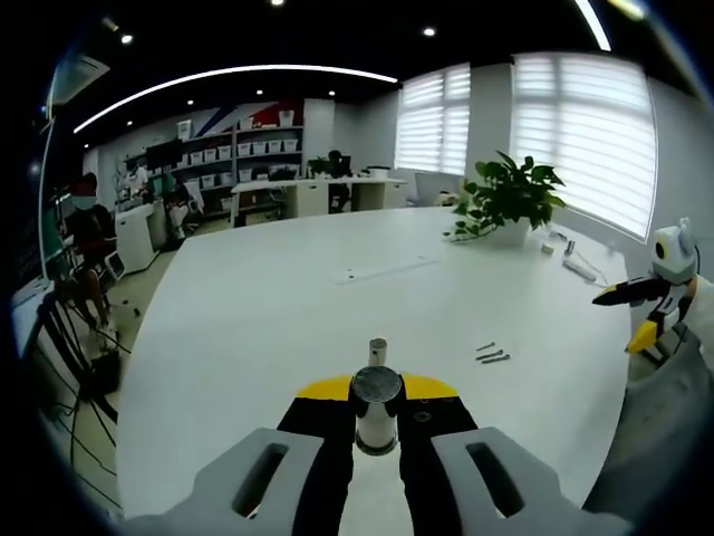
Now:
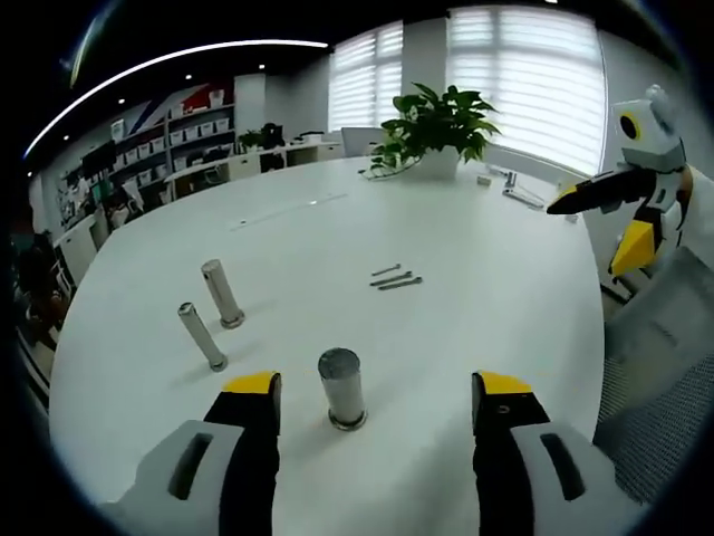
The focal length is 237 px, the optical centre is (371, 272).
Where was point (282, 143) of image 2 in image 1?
[350, 174]
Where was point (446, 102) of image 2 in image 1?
[523, 171]
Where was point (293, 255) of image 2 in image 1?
[411, 324]
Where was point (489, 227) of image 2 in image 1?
[553, 307]
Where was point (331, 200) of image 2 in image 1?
[426, 265]
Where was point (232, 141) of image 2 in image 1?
[299, 162]
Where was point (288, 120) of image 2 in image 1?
[355, 149]
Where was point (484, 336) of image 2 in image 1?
[546, 402]
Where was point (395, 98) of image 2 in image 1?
[477, 161]
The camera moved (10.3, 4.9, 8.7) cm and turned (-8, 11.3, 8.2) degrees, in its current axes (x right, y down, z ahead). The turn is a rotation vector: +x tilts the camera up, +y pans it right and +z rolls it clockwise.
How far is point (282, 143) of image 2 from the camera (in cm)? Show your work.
In image 1: (350, 174)
Lens distortion: too large to triangulate
Depth by eye ~ 302.7 cm
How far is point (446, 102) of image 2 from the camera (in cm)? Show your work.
In image 1: (523, 171)
Lens distortion: too large to triangulate
Depth by eye ~ 64.7 cm
